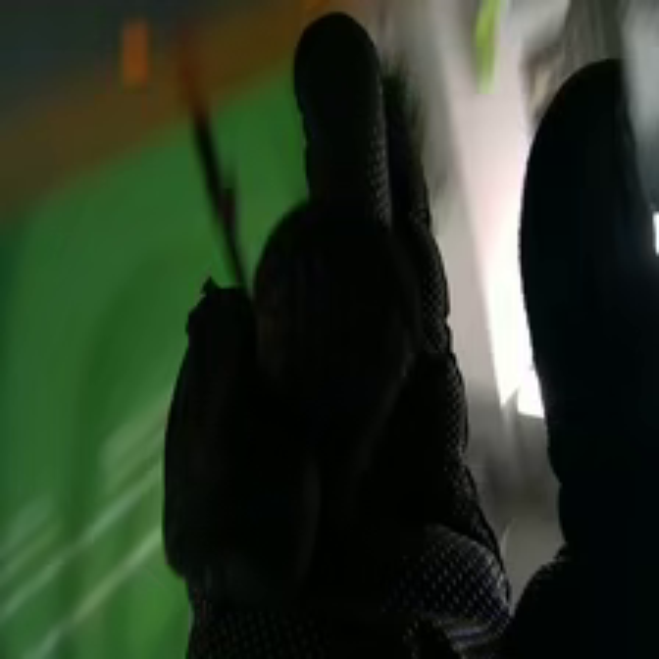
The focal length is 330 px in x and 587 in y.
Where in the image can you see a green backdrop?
[75, 369]

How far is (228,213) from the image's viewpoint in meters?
0.402
